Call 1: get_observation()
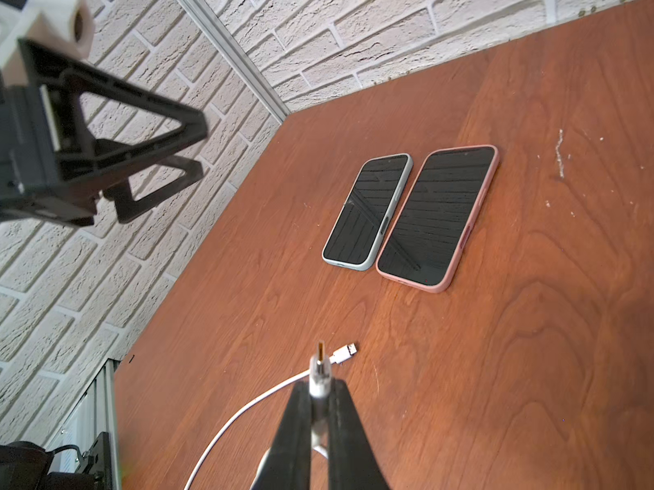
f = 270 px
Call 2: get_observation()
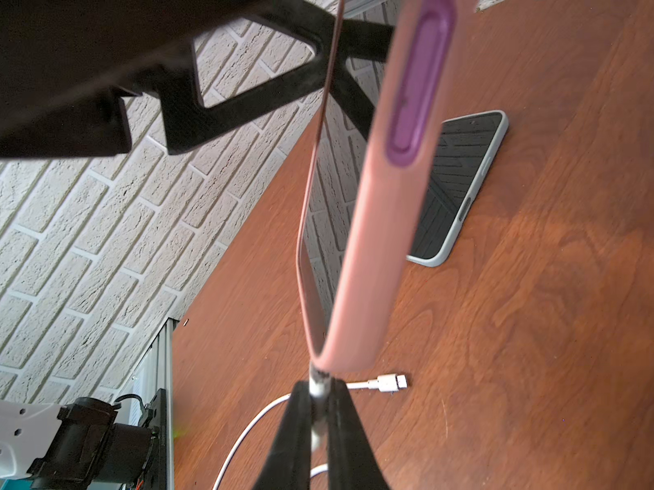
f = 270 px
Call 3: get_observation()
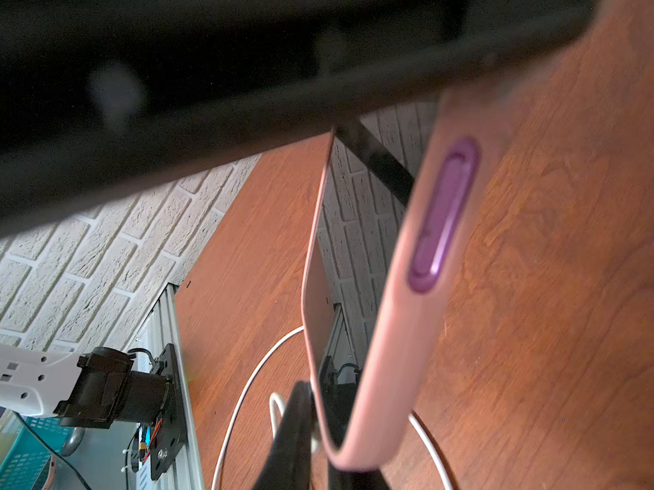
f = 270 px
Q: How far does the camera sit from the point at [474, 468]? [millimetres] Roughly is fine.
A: 168 mm.
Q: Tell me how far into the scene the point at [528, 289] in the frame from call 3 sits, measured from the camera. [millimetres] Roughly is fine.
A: 188 mm.
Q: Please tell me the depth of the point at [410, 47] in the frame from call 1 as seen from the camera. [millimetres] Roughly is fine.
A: 461 mm.
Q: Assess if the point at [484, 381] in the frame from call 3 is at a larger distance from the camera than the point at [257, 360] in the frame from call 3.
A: No.
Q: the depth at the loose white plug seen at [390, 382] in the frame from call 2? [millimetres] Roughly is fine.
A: 213 mm.
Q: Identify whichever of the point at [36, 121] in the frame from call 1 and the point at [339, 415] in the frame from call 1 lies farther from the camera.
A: The point at [36, 121] in the frame from call 1.
